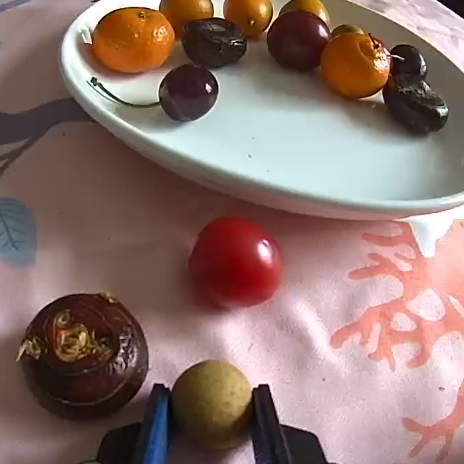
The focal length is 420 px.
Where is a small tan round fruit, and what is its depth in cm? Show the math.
Position in the image: (211, 413)
Opposite edges: (211, 360), (211, 448)
Size in the image = 448 - 360 = 88 px
Physical size ≈ 2.5 cm
Depth = focal length × physical size / size in the image = 420 × 2.5 / 88 = 11.9 cm
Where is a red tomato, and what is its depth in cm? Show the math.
Position in the image: (234, 263)
Opposite edges: (188, 262), (281, 262)
Size in the image = 281 - 188 = 93 px
Physical size ≈ 3.1 cm
Depth = focal length × physical size / size in the image = 420 × 3.1 / 93 = 14.0 cm
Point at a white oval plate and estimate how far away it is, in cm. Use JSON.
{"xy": [310, 158], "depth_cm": 18.6}
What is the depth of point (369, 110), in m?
0.22
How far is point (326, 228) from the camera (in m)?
0.17
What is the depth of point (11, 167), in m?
0.17
